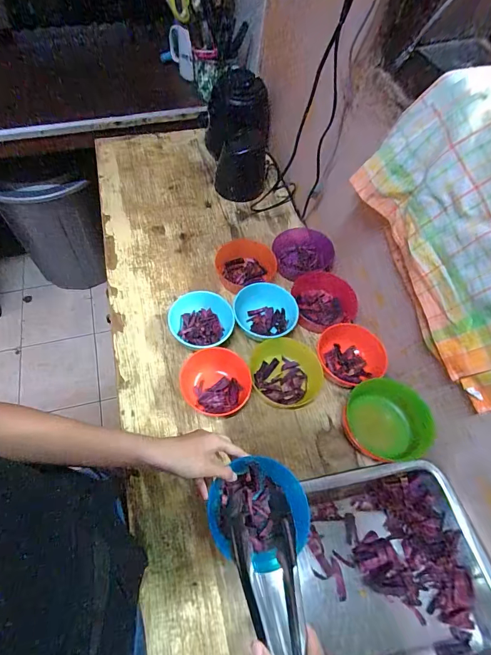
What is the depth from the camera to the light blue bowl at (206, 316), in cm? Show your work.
Opposite edges: (167, 319), (235, 320)
Real size across the view ≈ 12.0 cm
Apparent size = √((235 − 167)² + (320 − 319)²) = 68 px
Focal length ≈ 360 px
Depth = focal length × real size ÷ apparent size = 360 × 12.0 ÷ 68 = 63.5 cm
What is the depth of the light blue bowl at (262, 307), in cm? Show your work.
Opposite edges: (233, 310), (299, 310)
Real size across the view ≈ 11.7 cm
Apparent size = 299 − 233 = 66 px
Depth = focal length × real size ÷ apparent size = 360 × 11.7 ÷ 66 = 63.8 cm
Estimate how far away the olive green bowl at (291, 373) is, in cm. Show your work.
Opposite edges: (251, 373), (323, 373)
Real size across the view ≈ 12.0 cm
Apparent size = 323 − 251 = 72 px
Depth = focal length × real size ÷ apparent size = 360 × 12.0 ÷ 72 = 60.0 cm
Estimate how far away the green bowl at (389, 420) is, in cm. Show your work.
Opposite edges: (342, 422), (435, 422)
Real size across the view ≈ 13.8 cm
Apparent size = 435 − 342 = 93 px
Depth = focal length × real size ÷ apparent size = 360 × 13.8 ÷ 93 = 53.4 cm
